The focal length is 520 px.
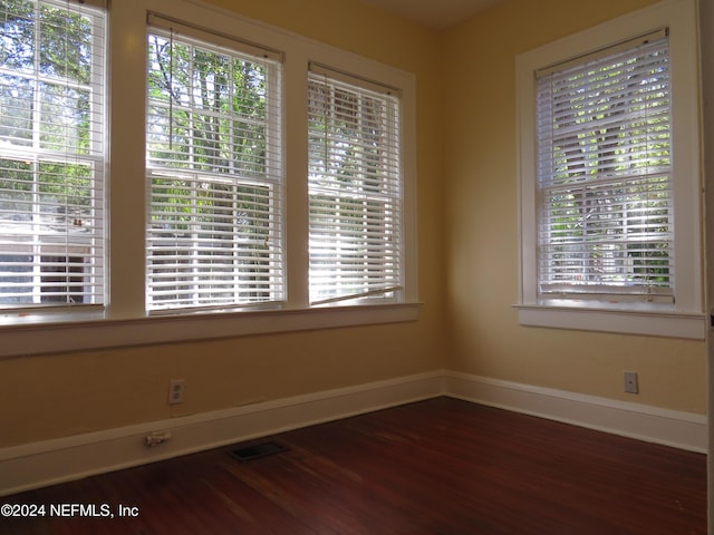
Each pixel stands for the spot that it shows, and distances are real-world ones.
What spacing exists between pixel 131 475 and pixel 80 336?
692 mm

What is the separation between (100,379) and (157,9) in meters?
1.88

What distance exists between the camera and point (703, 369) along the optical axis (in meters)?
2.73

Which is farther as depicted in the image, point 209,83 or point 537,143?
point 537,143

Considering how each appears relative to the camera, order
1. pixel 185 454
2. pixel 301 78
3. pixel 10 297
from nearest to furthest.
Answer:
pixel 10 297
pixel 185 454
pixel 301 78

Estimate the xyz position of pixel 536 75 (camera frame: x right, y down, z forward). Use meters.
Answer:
(1.19, -1.28, 3.44)

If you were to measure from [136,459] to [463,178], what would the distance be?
112 inches

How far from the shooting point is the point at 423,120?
3.96 m

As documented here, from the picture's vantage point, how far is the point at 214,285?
2.89m

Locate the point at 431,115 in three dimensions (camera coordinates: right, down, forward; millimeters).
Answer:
(576, -1183, 4023)

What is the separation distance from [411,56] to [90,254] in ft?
8.77

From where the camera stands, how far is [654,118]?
9.47ft

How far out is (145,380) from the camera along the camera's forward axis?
2611 mm

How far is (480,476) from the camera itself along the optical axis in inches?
95.0

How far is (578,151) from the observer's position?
3.22 meters

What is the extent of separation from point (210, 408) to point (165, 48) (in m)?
1.93

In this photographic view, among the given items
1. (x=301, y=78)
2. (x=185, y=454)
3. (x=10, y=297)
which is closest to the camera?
(x=10, y=297)

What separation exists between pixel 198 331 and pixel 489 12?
298cm

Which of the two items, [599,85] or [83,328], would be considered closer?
[83,328]

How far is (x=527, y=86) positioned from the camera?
3480 mm

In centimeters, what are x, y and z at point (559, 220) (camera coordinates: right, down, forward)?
(130, -30, 332)

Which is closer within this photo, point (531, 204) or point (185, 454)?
point (185, 454)

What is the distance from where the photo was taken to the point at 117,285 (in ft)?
8.26
